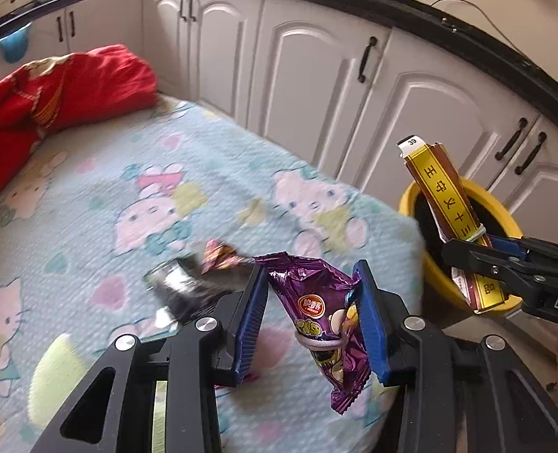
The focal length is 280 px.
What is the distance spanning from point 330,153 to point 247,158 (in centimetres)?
57.3

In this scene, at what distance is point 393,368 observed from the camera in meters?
0.06

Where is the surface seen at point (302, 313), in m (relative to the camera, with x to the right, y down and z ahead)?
(0.009, 0.037, 0.113)

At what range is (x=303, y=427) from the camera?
0.16 m

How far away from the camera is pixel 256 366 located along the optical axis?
0.18 metres

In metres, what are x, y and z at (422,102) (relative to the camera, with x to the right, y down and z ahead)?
(0.338, -0.292, 0.545)

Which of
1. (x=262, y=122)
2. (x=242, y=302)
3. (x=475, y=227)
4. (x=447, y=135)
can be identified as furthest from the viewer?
(x=262, y=122)

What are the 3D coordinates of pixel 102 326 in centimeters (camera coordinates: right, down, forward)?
(-14.3, 8.2, 17.9)

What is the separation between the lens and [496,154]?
48.0cm

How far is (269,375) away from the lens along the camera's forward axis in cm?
18.1

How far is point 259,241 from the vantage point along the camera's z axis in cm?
25.2

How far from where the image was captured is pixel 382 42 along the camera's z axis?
0.51 m

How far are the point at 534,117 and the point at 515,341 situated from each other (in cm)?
81.9

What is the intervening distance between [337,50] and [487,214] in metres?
0.54

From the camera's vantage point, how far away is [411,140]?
0.519 ft

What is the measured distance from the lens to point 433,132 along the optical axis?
0.57 meters

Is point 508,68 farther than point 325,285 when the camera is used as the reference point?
Yes

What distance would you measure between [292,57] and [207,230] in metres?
0.67

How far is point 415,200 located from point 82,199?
460mm

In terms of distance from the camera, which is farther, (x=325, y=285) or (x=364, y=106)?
(x=364, y=106)

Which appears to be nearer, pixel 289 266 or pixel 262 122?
pixel 289 266

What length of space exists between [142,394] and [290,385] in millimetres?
143

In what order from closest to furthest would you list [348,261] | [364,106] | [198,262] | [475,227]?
[475,227] < [198,262] < [348,261] < [364,106]
